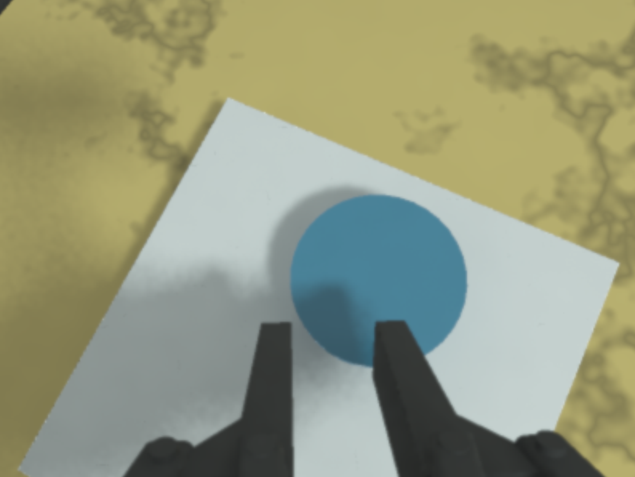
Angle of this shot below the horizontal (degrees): 75
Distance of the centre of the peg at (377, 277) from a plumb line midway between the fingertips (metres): 0.026
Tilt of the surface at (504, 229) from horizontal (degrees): 0
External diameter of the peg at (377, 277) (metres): 0.052
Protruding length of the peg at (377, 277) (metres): 0.019
